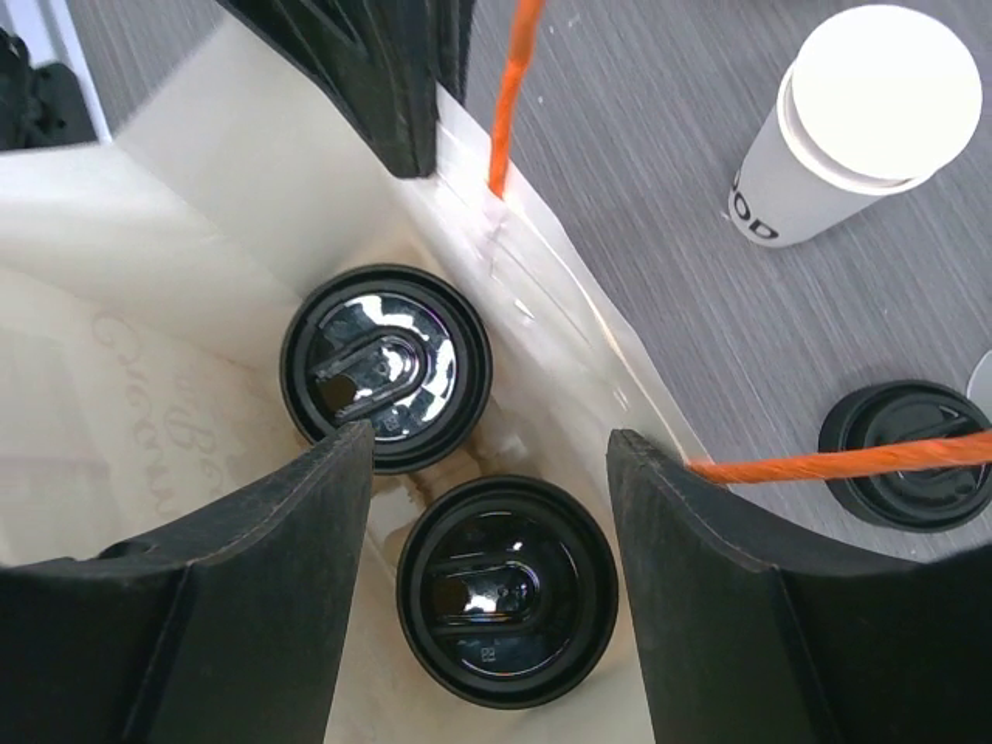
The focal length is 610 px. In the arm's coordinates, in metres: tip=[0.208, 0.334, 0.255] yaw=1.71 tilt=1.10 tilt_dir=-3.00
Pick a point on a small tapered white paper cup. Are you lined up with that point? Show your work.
Small tapered white paper cup: at (861, 117)
Where the gripper would land if lowered vertically: (493, 483)
Gap right in the image: about 0.171 m
Gap up in the image: about 0.165 m
Image right, in the arm's axes = (cos(yaw), sin(yaw)) = (cos(1.71), sin(1.71)) = (-0.139, 0.990)
Image up, in the arm's axes = (-sin(yaw), cos(yaw)) = (-0.990, -0.139)
Move = gap right * image right + gap up * image up = 0.171 * (-0.139, 0.990) + 0.165 * (-0.990, -0.139) = (-0.187, 0.146) m
New position = tip + move = (0.208, 0.334) + (-0.187, 0.146) = (0.021, 0.480) m
Length of the move = sqrt((-0.187)^2 + 0.146^2) = 0.237 m
Lined up (within 0.02 m)? 0.237 >= 0.02, so no
